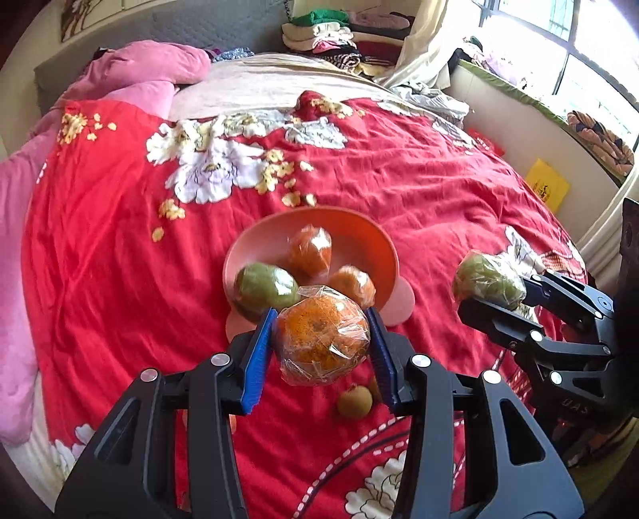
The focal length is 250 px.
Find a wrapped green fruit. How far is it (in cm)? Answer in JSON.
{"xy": [263, 285], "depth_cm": 18.2}
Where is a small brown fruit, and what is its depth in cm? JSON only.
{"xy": [354, 402], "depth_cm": 15.3}
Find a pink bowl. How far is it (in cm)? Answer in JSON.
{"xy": [360, 239], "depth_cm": 23.9}
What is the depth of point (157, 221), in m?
0.240
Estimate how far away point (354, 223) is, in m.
0.242
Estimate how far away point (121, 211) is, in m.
0.249
